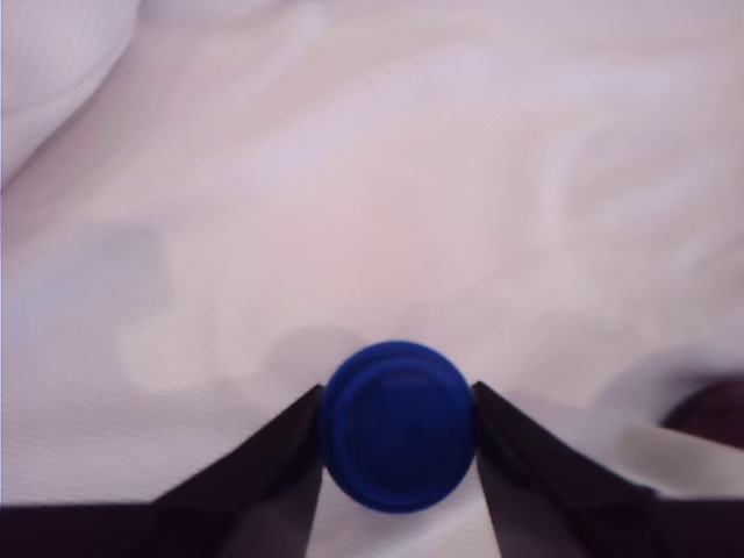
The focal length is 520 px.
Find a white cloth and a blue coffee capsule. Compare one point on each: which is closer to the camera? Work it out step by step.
White cloth: pixel (384, 198), depth ≈ 18.9 cm
Blue coffee capsule: pixel (396, 423), depth ≈ 10.9 cm
Depths: 10.9 < 18.9
Answer: blue coffee capsule
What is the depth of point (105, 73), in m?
0.167
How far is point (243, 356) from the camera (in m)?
0.175
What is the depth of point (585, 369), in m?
0.191
